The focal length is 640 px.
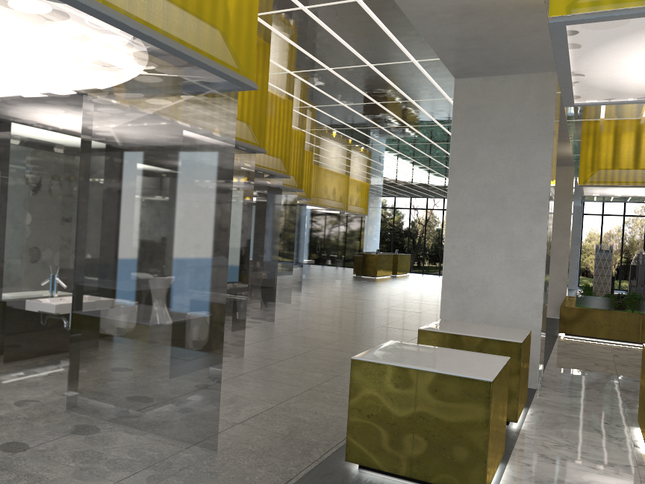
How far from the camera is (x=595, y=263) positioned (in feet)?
70.7

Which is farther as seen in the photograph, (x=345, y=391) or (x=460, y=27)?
(x=345, y=391)

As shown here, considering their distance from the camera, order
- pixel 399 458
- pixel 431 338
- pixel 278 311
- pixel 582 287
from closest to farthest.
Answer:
pixel 399 458
pixel 431 338
pixel 278 311
pixel 582 287

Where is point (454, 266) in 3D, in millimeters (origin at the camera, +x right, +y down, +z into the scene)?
(2287, 436, 12385)

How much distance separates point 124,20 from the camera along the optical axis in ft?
15.0

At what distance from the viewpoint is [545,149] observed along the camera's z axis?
39.1ft

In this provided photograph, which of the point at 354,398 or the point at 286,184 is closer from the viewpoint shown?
the point at 354,398

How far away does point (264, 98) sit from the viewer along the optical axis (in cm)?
1195

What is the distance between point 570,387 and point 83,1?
1091 centimetres

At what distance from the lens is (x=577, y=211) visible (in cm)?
4600

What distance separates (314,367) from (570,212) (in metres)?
16.0

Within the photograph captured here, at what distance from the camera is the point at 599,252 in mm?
21575

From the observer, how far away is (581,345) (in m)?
18.2

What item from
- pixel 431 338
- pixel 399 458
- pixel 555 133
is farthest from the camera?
pixel 555 133

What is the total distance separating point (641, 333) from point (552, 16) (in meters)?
15.5

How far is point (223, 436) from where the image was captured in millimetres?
7224

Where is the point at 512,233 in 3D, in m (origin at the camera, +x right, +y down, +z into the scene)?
(3.17, -0.15, 12.07)

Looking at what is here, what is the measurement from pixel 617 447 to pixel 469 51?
5.91 metres

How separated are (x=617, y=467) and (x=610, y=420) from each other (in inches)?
91.5

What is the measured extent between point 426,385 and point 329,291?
22295mm

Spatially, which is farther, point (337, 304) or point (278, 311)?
point (337, 304)

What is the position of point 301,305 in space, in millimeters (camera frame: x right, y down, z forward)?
(-768, 2146, 22117)

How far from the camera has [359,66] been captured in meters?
13.6
